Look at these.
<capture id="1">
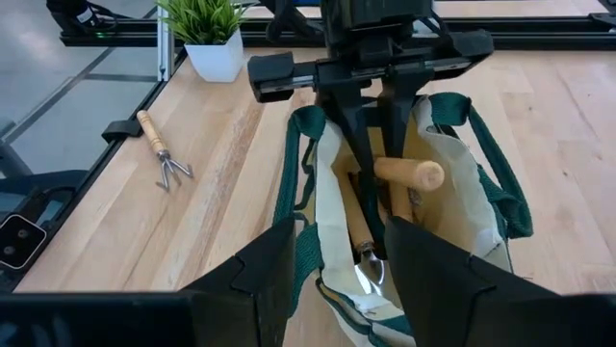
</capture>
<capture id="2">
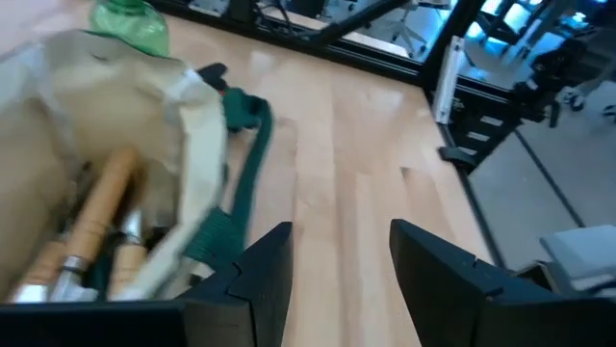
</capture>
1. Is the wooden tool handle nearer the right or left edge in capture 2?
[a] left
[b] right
[a]
